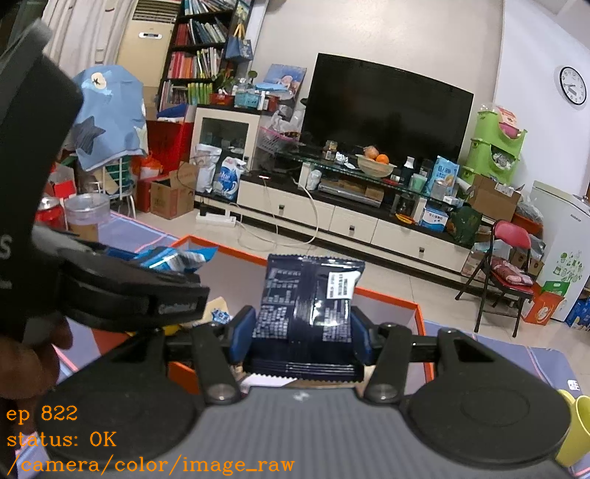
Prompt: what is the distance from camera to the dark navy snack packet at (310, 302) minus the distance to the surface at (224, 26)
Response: -1.38 m

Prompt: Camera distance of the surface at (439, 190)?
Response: 1.34 m

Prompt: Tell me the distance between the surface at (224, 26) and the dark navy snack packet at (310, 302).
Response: 2.26 m

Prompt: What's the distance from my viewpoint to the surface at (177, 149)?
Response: 1.56 m

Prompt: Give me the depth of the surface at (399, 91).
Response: 1.37 m

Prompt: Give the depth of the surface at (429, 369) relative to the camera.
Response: 0.19 m

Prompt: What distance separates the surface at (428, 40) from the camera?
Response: 1.44 m

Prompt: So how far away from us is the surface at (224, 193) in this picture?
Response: 1.58 m

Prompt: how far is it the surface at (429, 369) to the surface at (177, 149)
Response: 1.80 m

